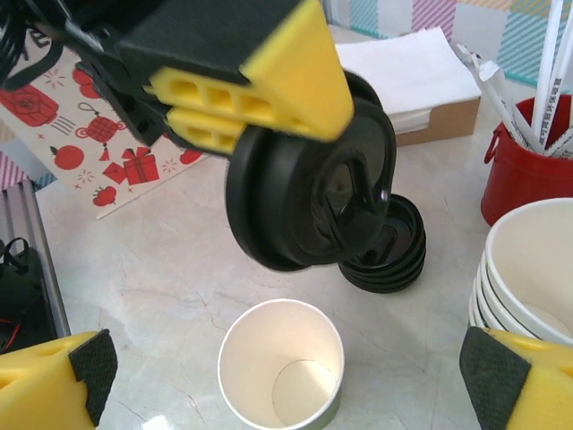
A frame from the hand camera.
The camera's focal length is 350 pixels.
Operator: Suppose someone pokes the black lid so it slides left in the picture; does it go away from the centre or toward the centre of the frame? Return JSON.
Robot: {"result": "toward the centre"}
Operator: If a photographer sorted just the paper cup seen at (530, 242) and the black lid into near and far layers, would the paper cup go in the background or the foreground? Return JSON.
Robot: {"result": "the foreground"}
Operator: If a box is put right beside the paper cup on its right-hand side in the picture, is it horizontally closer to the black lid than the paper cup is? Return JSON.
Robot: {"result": "no"}
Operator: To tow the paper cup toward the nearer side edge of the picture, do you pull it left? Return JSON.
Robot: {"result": "no"}
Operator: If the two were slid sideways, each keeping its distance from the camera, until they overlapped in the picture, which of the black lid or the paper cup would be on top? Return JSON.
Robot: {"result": "the paper cup"}
